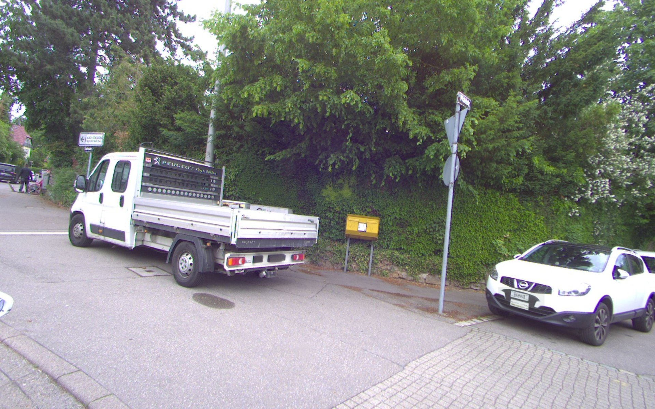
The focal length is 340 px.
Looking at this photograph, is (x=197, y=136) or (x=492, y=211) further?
(x=197, y=136)

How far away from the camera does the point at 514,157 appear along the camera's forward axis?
8.19m

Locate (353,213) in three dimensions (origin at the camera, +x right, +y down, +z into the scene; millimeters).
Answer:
(668, -6, 9015)

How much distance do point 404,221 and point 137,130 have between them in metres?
9.24

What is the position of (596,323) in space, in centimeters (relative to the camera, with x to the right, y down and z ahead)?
(418, 166, 526)

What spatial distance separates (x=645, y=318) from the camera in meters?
6.67

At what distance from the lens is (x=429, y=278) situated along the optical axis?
9.05 m

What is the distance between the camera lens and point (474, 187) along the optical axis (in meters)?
8.85

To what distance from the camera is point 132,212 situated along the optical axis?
20.6ft

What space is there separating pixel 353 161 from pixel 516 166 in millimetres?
4346

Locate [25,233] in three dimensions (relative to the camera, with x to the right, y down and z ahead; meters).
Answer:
(-7.57, 0.48, 8.39)

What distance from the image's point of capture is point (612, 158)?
9148mm

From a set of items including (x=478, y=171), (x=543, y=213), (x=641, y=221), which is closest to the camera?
(x=478, y=171)

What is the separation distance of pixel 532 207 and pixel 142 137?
40.1ft

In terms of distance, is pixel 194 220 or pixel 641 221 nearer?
pixel 194 220

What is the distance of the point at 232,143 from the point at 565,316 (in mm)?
8598

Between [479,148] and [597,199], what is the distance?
5258mm

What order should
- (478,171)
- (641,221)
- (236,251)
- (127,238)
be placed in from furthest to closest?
(641,221), (478,171), (127,238), (236,251)

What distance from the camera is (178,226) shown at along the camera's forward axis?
18.1 ft

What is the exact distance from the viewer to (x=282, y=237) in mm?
5560

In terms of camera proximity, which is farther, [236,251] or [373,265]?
[373,265]

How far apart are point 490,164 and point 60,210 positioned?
1634cm

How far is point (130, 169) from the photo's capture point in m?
6.50
